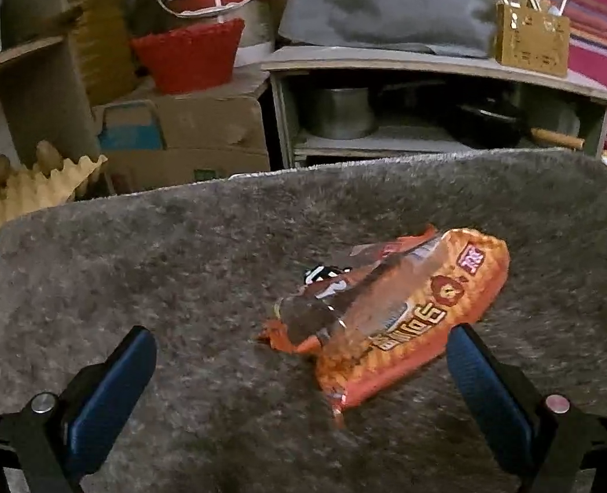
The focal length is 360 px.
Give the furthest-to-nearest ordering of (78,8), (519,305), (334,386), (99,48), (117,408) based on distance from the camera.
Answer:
1. (99,48)
2. (78,8)
3. (519,305)
4. (334,386)
5. (117,408)

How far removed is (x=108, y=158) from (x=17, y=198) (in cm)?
20.5

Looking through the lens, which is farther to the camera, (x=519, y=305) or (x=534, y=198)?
(x=534, y=198)

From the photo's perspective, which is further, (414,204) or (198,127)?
(198,127)

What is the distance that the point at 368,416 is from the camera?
6.15 inches

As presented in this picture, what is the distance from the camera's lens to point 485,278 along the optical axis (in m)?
0.197

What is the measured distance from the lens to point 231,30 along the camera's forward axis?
57.9cm

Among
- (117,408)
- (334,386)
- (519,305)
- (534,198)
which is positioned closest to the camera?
(117,408)

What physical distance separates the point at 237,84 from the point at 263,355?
1.843 ft

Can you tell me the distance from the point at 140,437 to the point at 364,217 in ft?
0.705

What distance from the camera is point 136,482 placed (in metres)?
0.129

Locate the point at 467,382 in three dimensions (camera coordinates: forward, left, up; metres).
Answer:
(0.095, -0.049, -0.041)

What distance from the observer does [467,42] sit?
59.2 cm

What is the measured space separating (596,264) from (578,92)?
0.637m

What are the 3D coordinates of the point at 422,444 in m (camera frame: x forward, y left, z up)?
(0.141, -0.055, -0.092)

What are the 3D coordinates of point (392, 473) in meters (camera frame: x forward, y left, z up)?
(0.132, -0.039, -0.101)

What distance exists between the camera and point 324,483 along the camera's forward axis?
0.432 feet

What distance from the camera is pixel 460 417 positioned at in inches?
5.82

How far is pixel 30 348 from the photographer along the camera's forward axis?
18.6 cm

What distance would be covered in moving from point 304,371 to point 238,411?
0.041 meters

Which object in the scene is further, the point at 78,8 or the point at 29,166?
the point at 29,166

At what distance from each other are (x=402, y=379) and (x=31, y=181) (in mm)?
731

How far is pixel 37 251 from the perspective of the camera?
26.2 centimetres
